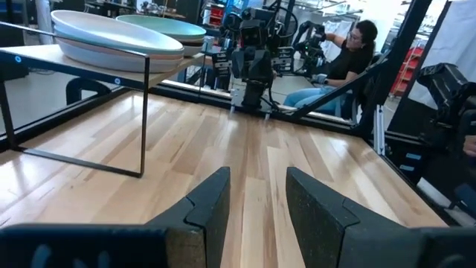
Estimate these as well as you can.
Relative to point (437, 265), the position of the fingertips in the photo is higher.
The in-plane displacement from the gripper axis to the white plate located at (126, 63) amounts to 0.155 meters to the left and 0.038 meters up.
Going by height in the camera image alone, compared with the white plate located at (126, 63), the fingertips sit lower.
